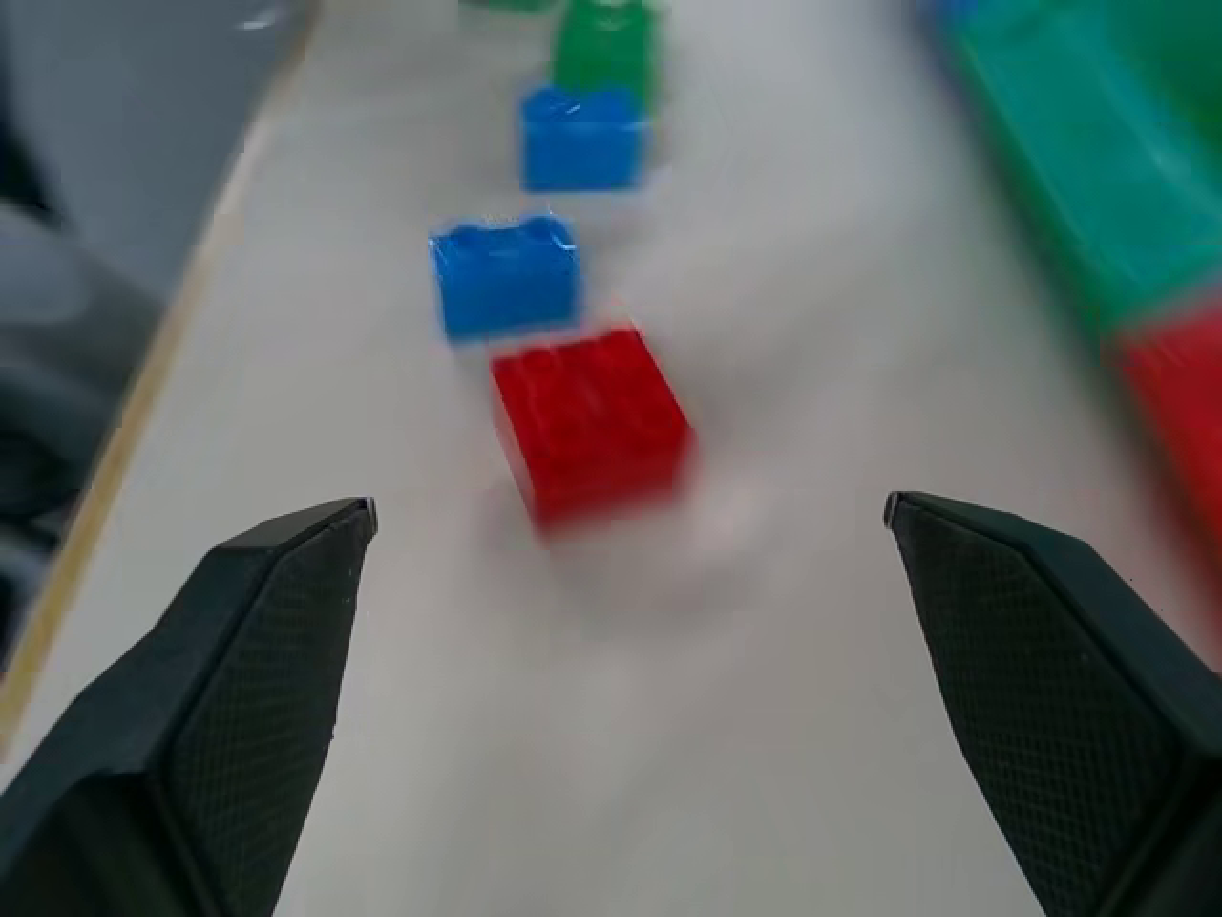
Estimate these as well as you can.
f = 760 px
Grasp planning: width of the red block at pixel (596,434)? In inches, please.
My estimate is 1.3 in.
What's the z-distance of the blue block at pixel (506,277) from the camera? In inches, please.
About 6.6 in.
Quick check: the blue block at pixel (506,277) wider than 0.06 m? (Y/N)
N
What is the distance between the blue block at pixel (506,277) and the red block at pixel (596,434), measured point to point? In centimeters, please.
Around 4.7 cm.
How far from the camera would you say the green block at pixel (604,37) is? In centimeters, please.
The camera is 22.0 cm from the green block at pixel (604,37).
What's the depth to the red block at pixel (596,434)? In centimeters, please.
Around 14.3 cm.
